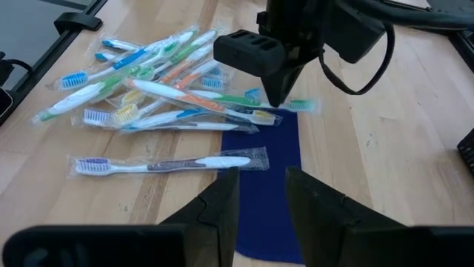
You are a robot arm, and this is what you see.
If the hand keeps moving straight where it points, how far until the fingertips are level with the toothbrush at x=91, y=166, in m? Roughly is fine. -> That'd be 0.11 metres.
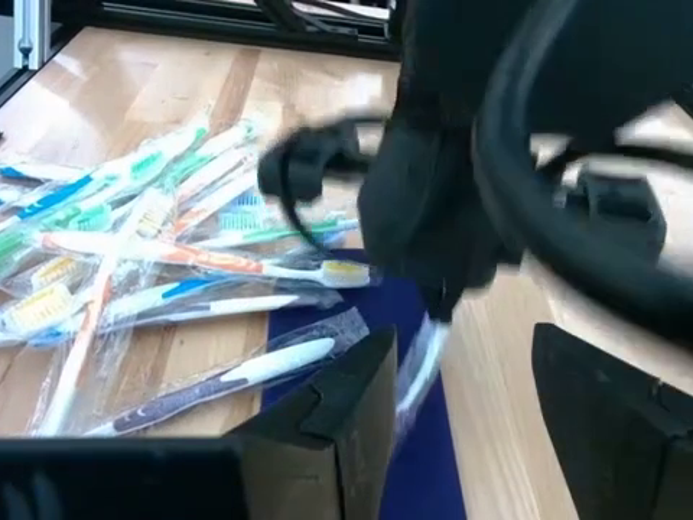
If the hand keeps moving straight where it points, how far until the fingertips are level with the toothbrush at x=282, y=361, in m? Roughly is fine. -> That'd be 0.12 metres.
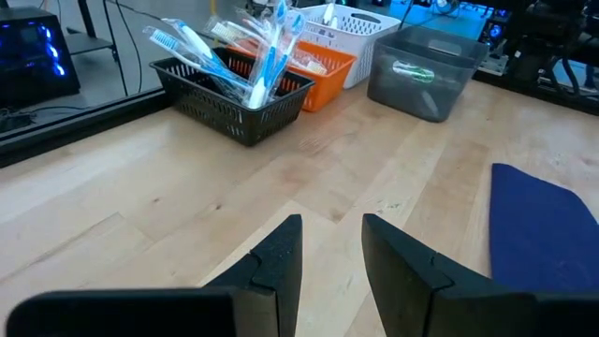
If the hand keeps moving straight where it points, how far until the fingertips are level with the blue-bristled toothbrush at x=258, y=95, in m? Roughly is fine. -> That'd be 0.24 metres.
